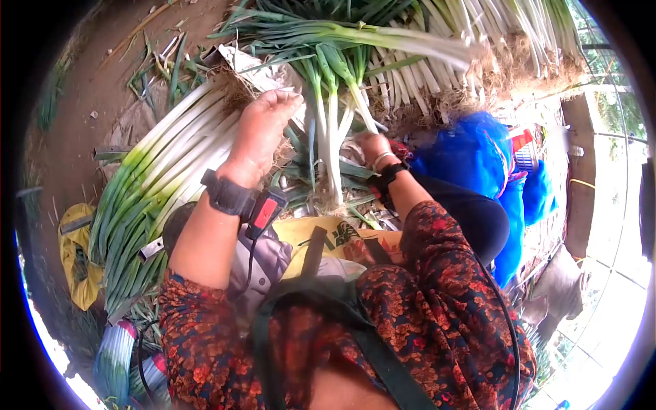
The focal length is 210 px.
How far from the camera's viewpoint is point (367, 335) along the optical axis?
190mm

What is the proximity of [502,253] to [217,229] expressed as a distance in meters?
0.88

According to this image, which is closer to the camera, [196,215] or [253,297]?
[196,215]

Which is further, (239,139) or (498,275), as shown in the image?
(498,275)

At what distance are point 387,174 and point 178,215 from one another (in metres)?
0.40

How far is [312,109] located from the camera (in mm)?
623

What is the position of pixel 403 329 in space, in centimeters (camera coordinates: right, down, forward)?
(7.2, 12.6, 18.9)

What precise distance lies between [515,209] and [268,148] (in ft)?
2.69

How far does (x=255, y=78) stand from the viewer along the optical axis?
575 mm

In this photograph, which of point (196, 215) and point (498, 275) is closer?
point (196, 215)

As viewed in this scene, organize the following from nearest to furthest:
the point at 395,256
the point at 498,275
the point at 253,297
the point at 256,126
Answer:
the point at 256,126 < the point at 253,297 < the point at 395,256 < the point at 498,275

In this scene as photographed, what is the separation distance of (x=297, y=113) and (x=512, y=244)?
90.5 cm

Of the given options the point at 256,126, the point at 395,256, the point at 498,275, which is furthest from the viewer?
the point at 498,275

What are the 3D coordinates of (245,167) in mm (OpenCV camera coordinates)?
(-101, -48, 214)

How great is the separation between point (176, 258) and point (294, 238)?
0.951ft

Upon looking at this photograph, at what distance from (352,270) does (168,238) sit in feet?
1.06

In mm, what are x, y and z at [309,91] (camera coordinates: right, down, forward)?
(-88, -394, 612)

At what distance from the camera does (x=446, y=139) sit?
66.5cm

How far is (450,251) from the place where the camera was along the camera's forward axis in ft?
0.89

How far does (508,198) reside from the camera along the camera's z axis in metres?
0.58

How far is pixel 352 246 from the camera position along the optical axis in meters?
0.50

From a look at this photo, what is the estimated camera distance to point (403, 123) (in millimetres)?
668

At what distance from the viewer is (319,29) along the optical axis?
46.5 cm
